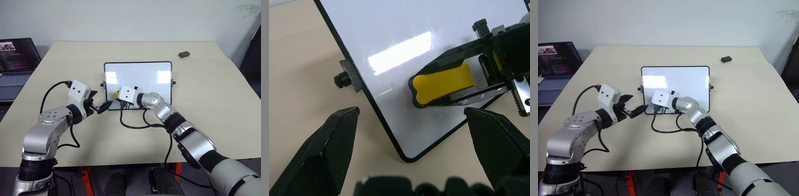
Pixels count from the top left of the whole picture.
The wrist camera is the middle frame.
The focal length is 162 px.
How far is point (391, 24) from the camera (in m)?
0.155
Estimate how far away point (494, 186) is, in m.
0.074
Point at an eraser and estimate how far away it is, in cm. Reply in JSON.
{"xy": [443, 84], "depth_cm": 14.9}
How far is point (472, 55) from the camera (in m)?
0.148
